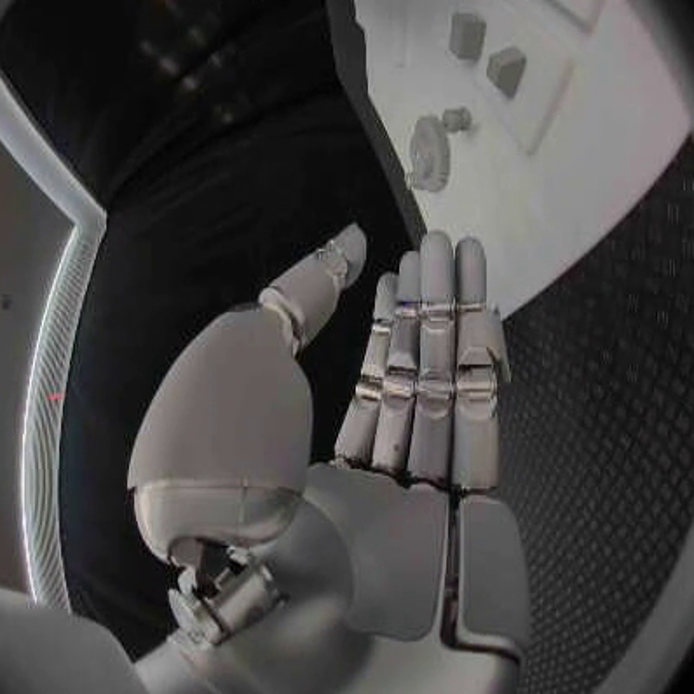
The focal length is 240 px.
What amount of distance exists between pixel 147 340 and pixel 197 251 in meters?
0.423

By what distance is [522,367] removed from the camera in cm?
15.6

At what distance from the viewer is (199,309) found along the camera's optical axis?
0.847 m

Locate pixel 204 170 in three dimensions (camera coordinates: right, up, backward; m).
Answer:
(-0.830, 0.842, -1.068)

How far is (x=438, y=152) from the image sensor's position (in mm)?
175

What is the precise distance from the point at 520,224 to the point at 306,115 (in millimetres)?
1405

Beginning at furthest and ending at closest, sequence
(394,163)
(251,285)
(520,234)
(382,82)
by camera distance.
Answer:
(251,285) > (394,163) > (382,82) > (520,234)

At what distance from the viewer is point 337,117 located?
1.034 m

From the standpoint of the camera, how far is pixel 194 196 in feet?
3.364

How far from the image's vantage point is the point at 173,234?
980mm

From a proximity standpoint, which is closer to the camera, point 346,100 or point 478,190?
point 478,190

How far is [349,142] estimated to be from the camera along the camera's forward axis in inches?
38.45

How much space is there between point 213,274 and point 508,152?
1032mm

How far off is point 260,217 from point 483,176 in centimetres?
97.7

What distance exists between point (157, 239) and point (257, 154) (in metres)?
0.689

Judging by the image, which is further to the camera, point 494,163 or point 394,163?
point 394,163

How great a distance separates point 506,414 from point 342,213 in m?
0.853

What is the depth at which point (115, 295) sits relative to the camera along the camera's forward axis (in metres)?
0.945

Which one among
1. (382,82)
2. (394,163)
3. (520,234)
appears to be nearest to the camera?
(520,234)

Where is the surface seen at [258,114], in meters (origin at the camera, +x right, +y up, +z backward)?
(-0.510, 1.134, -1.078)

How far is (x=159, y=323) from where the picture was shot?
85.9 cm

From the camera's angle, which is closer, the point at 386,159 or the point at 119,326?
the point at 386,159

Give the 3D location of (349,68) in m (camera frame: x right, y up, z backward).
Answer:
(0.021, 0.497, -0.381)
